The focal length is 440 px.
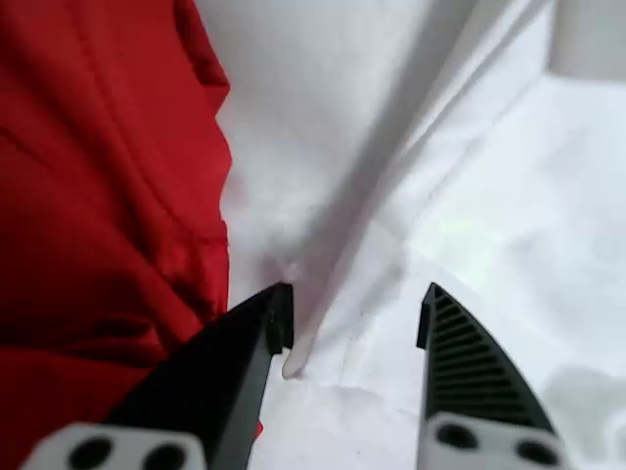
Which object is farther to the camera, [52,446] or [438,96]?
[438,96]

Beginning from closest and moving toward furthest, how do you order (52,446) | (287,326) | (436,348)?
(52,446)
(436,348)
(287,326)

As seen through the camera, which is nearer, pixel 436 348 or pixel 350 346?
pixel 436 348

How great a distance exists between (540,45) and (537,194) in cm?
4.3

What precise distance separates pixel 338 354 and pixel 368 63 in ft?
0.328

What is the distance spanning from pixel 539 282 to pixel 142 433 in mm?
132

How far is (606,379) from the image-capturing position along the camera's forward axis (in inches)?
6.91

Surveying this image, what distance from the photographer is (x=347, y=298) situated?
0.488ft

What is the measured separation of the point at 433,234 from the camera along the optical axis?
0.141 metres

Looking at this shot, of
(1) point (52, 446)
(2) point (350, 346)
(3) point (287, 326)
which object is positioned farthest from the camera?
(2) point (350, 346)

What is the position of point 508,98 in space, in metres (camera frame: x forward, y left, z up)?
(0.120, -0.053, 0.037)

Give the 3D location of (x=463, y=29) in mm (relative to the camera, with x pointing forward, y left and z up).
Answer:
(112, -38, 52)

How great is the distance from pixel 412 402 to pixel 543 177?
0.333ft

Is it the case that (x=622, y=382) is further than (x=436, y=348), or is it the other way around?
(x=622, y=382)

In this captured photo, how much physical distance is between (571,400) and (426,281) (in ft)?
0.299

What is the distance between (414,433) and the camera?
0.189m

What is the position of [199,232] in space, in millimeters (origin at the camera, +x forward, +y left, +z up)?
(126, 32, 1)

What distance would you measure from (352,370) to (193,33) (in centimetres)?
12.5

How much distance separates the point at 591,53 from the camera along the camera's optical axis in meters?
0.114

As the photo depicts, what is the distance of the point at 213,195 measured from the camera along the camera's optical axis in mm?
125

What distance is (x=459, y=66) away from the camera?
0.116 m

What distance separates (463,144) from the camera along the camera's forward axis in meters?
0.126

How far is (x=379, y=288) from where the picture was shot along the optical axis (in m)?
0.147
